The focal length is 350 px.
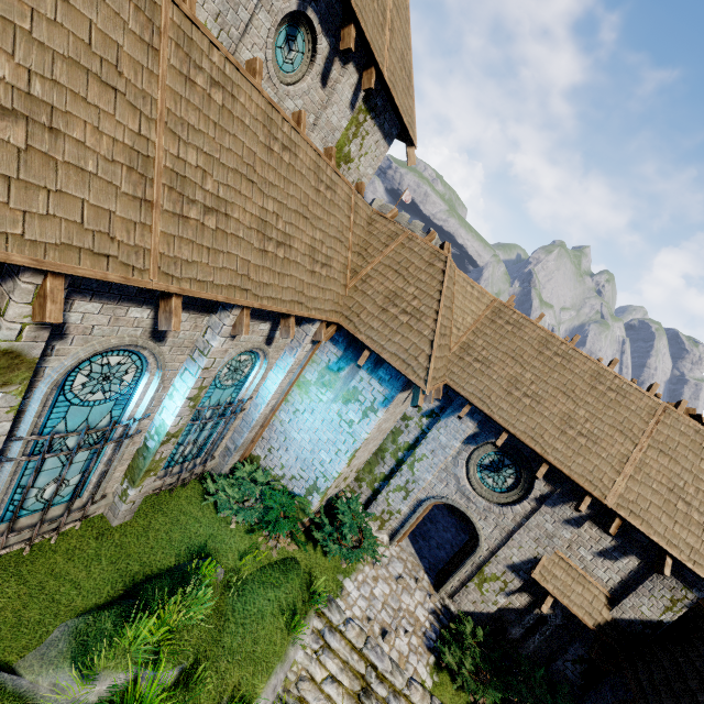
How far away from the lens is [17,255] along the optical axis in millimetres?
3299

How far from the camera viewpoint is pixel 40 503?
6.32 metres

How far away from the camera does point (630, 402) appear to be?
1079 centimetres

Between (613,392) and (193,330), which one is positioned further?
(613,392)

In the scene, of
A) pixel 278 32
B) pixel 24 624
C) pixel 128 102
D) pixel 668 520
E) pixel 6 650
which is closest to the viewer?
pixel 128 102

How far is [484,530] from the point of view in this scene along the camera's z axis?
1125 centimetres

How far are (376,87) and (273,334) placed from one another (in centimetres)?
800

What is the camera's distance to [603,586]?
10.1m

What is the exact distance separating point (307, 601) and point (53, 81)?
1085 centimetres

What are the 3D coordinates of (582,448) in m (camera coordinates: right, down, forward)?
(6.72, 2.81, 10.27)

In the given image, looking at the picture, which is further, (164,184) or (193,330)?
(193,330)

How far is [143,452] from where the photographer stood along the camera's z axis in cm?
725

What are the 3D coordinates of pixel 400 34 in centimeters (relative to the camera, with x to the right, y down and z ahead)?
(147, -956, 1060)

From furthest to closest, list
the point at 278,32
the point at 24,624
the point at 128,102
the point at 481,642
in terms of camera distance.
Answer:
the point at 481,642 → the point at 278,32 → the point at 24,624 → the point at 128,102

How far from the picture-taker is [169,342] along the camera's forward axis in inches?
244

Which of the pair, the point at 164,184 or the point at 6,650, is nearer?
the point at 164,184

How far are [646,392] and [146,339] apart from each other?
13530 millimetres

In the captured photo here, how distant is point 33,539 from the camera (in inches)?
244

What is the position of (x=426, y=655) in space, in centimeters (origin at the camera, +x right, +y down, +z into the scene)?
(208, 849, 986)

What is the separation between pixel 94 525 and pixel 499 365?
11.5 meters

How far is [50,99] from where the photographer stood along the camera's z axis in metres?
3.48

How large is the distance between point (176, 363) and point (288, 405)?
4.62m

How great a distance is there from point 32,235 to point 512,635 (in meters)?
14.8
